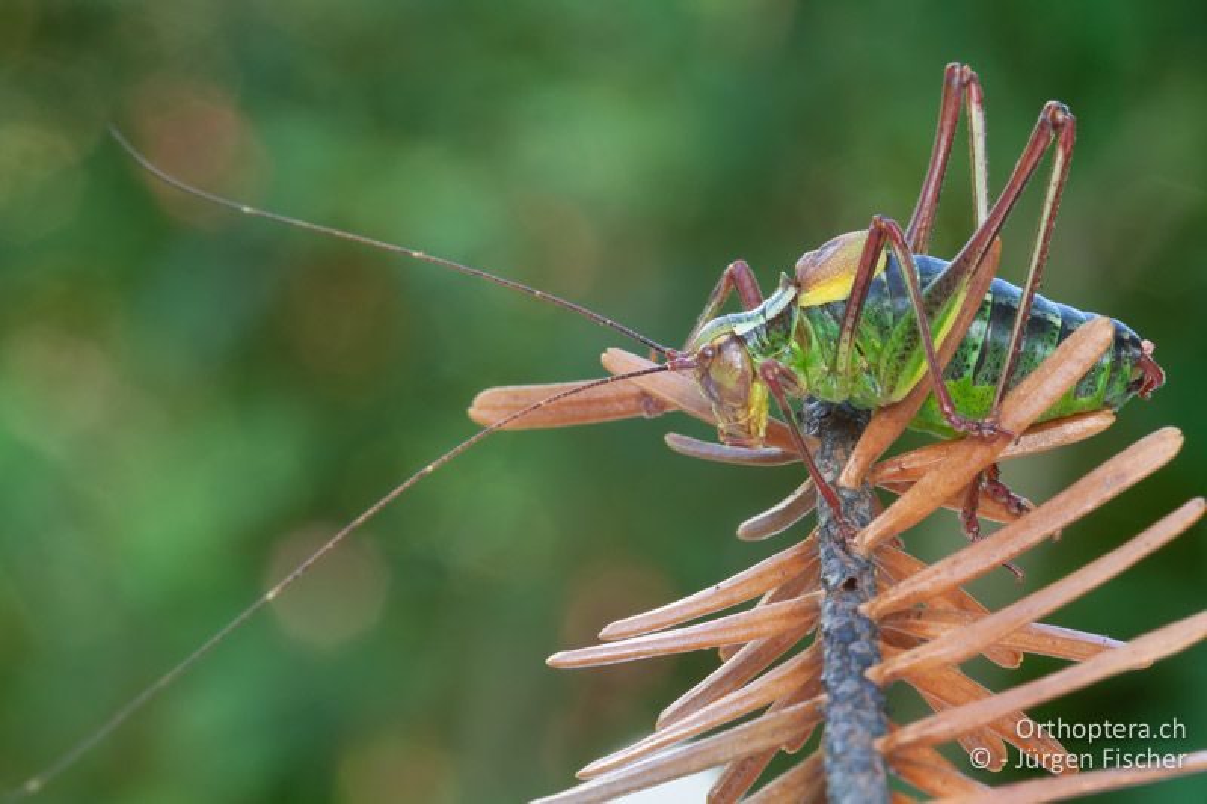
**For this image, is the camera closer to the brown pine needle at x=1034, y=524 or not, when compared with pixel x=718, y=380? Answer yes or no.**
Yes

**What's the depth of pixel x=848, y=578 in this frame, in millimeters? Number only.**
96

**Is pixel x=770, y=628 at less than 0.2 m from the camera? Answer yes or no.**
Yes

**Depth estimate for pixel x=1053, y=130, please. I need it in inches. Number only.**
5.0

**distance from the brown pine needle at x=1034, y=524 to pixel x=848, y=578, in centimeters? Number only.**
1.1

